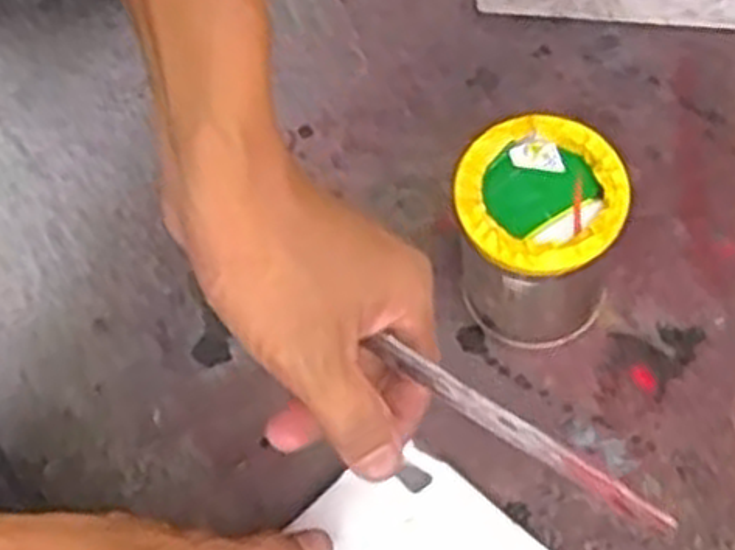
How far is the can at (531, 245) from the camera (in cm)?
53.4
